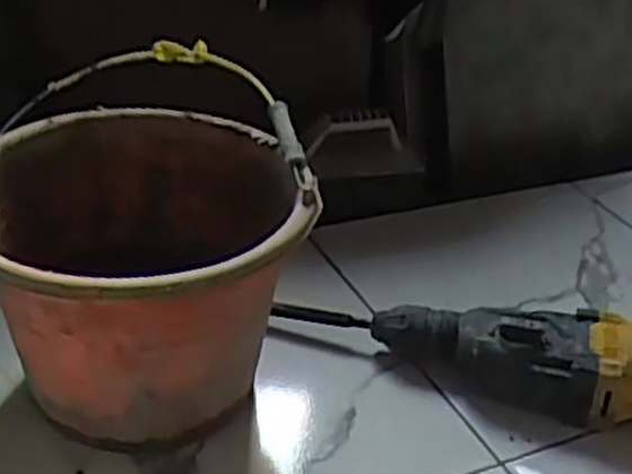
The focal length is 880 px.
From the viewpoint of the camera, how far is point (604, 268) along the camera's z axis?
1.006 metres

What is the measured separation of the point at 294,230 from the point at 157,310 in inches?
4.49

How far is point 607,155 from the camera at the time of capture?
128.4 centimetres

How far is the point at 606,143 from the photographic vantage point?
51.31 inches

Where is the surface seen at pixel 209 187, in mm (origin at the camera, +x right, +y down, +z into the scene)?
(-98, -46, 824)

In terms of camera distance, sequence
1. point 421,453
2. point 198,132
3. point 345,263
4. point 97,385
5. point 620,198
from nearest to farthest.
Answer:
point 97,385, point 421,453, point 198,132, point 345,263, point 620,198

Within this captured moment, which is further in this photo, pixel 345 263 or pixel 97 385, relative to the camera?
pixel 345 263

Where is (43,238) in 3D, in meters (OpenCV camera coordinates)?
(-0.243, 0.001, 0.808)

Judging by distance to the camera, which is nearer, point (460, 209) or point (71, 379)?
point (71, 379)

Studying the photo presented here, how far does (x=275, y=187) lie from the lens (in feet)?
2.669

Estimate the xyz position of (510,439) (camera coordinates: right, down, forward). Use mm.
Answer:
(171, 178, 761)

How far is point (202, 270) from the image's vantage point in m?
0.584

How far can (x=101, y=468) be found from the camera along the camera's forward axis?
2.328 ft

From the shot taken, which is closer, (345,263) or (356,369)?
(356,369)

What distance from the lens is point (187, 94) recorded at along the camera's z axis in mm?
859

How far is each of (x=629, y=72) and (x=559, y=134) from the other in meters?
0.137

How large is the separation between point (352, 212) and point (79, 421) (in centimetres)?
48.0

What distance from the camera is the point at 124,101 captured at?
851mm

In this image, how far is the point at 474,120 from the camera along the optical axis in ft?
3.899

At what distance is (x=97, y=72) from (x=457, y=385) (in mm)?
430

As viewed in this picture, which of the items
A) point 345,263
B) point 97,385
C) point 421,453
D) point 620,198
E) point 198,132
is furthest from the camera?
point 620,198

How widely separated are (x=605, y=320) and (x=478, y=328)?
116 millimetres

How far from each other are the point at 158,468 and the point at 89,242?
23.2cm
